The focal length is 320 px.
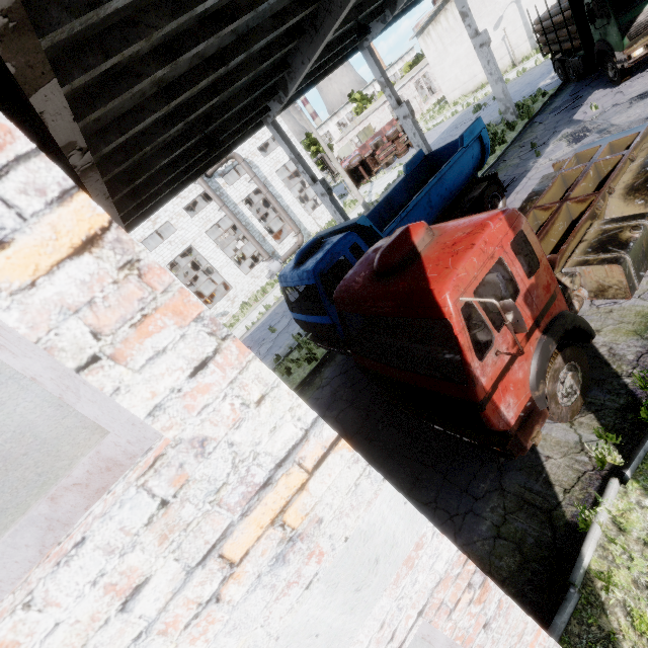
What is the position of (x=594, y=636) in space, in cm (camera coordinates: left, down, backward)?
(-305, 352, -365)

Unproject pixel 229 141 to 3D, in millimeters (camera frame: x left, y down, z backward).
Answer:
(3273, -6319, -11203)

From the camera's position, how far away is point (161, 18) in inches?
171

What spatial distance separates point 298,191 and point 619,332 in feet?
120

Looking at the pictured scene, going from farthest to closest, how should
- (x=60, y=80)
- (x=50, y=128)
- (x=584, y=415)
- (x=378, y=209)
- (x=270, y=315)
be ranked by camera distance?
(x=270, y=315), (x=378, y=209), (x=584, y=415), (x=60, y=80), (x=50, y=128)

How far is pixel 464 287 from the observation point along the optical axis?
385 centimetres

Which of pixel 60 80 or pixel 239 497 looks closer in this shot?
pixel 239 497

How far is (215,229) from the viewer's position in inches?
1779

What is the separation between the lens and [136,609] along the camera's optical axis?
2.70 feet

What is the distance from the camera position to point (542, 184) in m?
8.64

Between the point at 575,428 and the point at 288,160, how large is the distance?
32447mm

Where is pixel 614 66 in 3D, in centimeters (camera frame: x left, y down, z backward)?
(-1167, -1036, -1303)

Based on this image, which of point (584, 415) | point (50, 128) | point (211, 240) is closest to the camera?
point (50, 128)

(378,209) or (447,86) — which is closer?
(378,209)

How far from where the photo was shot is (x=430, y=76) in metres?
47.6

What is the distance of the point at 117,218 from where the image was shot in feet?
26.5

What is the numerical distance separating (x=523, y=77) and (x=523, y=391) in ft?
103

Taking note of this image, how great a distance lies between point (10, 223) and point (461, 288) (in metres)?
3.91

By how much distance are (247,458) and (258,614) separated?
50 centimetres

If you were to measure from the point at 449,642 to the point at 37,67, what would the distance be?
488 centimetres

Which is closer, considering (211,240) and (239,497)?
(239,497)

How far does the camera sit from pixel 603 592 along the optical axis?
3838 millimetres

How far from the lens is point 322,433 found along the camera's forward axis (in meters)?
1.04
